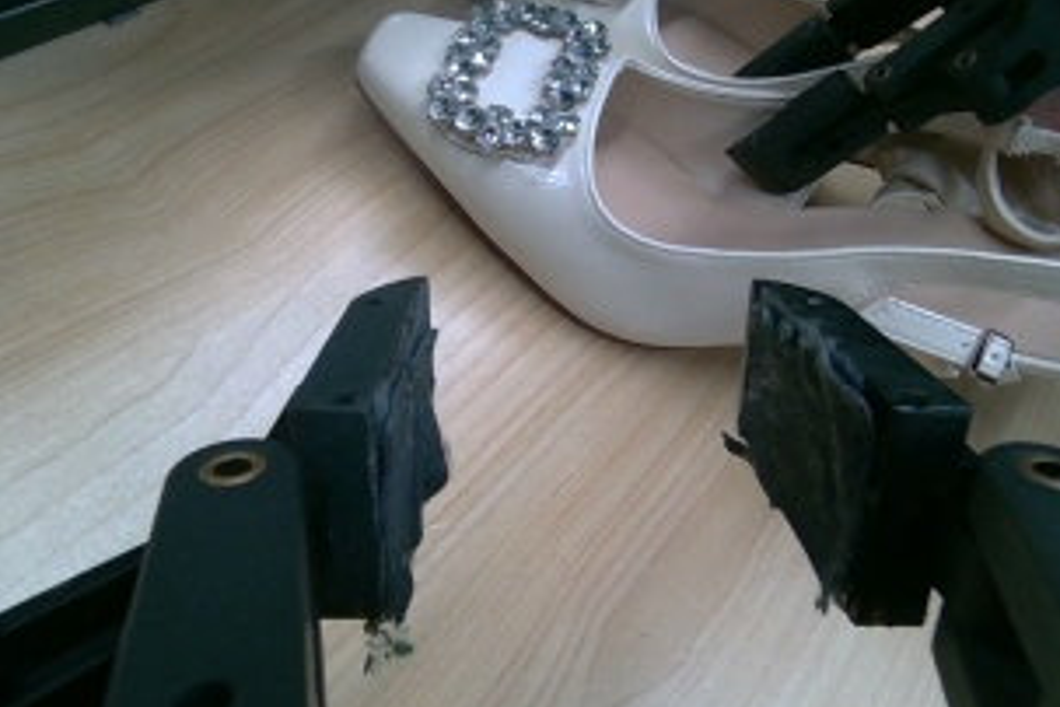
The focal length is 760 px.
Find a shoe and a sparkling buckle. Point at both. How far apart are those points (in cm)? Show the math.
Shoe: at (571, 190), depth ~ 20.0 cm
Sparkling buckle: at (484, 127), depth ~ 20.2 cm
Difference across the image ~ 2.9 cm
Depth difference = 20.2 - 20.0 = 0.2 cm
Straight-line distance = sqrt(difference across the image**2 + depth difference**2) = sqrt(2.9**2 + 0.2**2) = 2.9 cm
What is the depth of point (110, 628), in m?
0.067
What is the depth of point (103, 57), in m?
0.212
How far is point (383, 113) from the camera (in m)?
0.218
